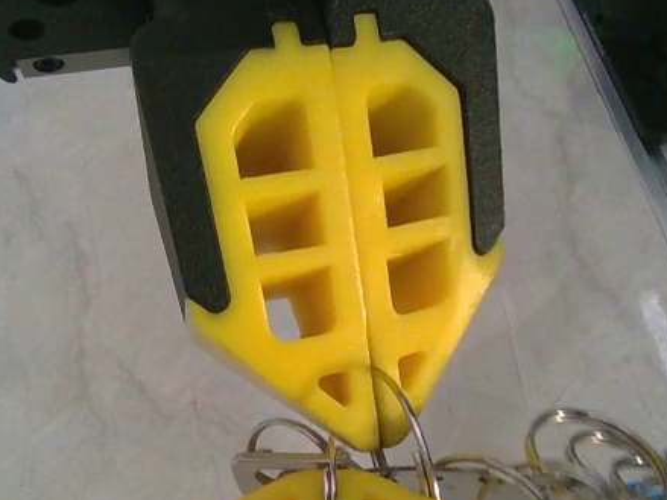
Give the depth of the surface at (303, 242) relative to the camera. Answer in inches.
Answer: 3.6 inches
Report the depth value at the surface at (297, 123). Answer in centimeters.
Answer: 8.3 centimeters
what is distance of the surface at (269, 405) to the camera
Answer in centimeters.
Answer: 33.7 centimeters
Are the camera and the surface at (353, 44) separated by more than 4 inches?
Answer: no
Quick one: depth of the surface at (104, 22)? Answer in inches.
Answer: 3.7 inches
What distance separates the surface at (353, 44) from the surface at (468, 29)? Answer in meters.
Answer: 0.018 meters
